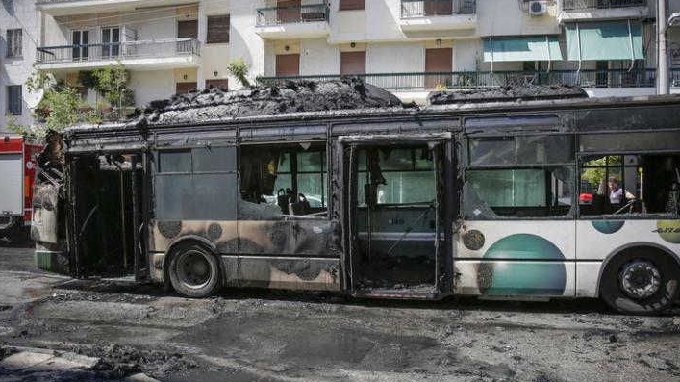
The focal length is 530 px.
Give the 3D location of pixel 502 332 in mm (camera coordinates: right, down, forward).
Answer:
(1904, 1656, 6137)

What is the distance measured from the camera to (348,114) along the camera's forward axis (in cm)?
740

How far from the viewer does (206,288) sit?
8.20 meters

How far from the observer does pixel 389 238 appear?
8.62 meters

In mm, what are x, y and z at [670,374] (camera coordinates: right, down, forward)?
(2976, 1652, 4684)

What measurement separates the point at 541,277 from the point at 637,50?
19.2 m

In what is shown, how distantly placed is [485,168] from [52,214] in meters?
6.96

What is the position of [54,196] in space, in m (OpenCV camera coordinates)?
(-4.74, 0.10, 8.84)

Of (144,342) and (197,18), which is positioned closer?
(144,342)

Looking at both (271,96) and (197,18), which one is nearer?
(271,96)

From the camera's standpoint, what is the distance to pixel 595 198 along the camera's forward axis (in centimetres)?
712

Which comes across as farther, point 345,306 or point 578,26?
point 578,26

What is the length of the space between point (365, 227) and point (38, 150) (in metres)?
12.5

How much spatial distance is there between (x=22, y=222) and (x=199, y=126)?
1113cm

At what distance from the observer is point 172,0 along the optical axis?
88.7 ft

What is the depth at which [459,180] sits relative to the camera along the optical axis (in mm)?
7017

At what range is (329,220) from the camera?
24.5ft

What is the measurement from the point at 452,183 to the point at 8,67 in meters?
32.8

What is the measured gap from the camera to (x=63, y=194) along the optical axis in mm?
8823

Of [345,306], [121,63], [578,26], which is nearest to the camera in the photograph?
[345,306]

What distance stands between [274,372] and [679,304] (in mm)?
5501

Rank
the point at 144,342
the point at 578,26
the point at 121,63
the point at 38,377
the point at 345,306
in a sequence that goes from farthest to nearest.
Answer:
the point at 121,63
the point at 578,26
the point at 345,306
the point at 144,342
the point at 38,377

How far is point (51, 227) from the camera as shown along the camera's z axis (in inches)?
347
